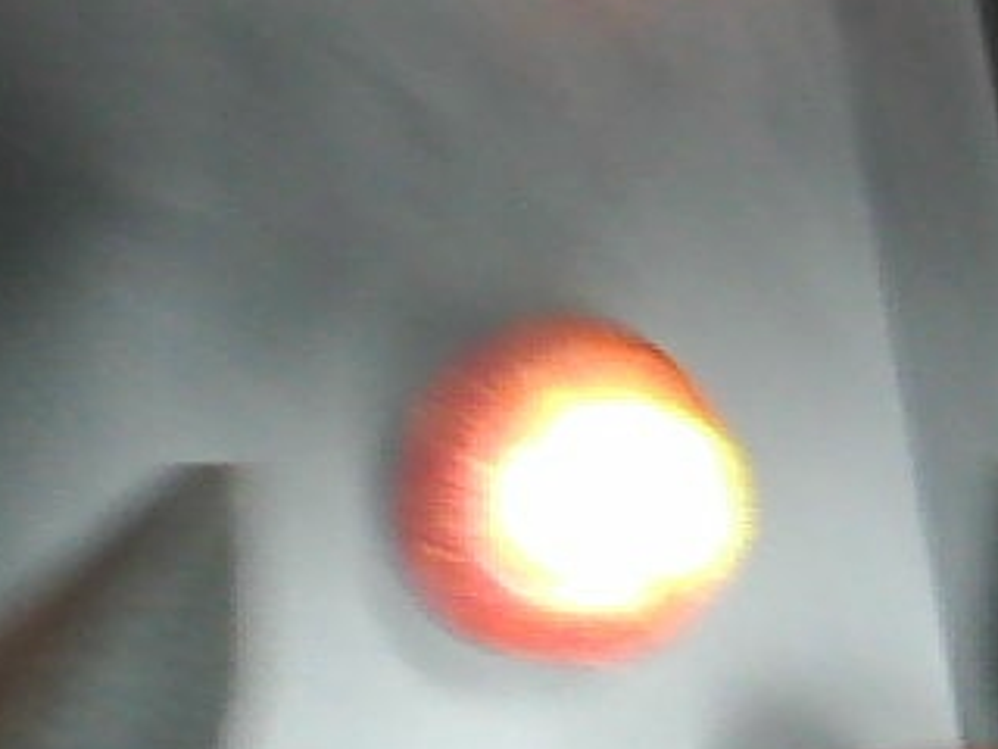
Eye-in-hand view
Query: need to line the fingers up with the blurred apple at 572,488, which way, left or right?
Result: left
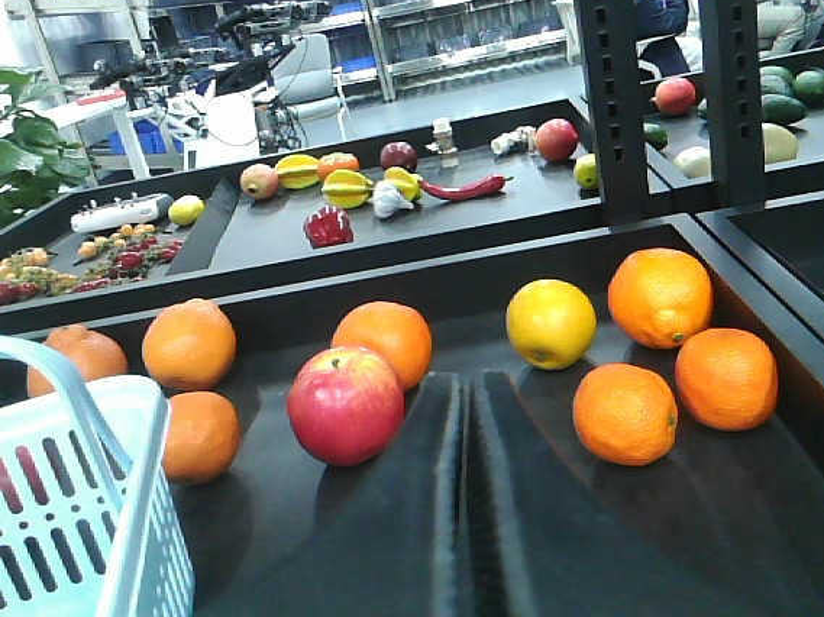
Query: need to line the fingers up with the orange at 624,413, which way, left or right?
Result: right
